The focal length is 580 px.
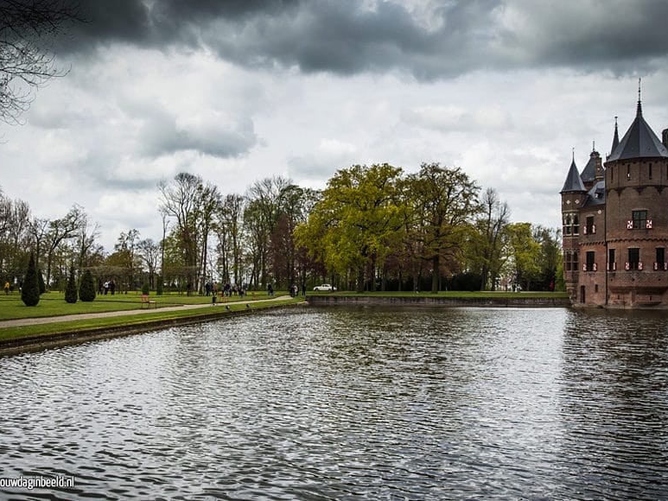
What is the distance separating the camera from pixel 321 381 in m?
13.8

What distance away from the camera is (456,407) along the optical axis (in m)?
11.3

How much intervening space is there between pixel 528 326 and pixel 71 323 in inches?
886

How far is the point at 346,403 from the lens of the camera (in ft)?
37.5

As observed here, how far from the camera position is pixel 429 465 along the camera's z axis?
7876 millimetres

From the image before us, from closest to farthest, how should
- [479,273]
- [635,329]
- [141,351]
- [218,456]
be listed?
[218,456], [141,351], [635,329], [479,273]

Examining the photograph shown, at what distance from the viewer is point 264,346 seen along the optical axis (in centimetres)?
2053

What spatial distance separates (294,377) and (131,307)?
2658 cm

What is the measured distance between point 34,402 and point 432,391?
26.4 ft

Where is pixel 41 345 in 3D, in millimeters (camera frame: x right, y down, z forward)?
(-9826, 3201, 19247)

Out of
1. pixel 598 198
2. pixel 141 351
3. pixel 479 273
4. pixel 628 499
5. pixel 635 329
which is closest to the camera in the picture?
pixel 628 499

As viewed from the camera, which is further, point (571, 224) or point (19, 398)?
point (571, 224)

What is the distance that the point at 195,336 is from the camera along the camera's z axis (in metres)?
23.9

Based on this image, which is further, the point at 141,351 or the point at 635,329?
the point at 635,329

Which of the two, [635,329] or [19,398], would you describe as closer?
[19,398]

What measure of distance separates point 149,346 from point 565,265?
170ft

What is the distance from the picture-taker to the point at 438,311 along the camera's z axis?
44.3 metres

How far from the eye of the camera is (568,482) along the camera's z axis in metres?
7.31

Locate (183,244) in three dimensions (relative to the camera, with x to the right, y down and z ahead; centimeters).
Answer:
(-1797, -78, 6869)

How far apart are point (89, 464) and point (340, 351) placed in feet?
39.5

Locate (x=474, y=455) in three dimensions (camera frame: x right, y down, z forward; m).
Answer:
(2.03, 2.96, 8.31)

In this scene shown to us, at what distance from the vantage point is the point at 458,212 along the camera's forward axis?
62.7 m

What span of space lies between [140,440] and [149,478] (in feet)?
5.84
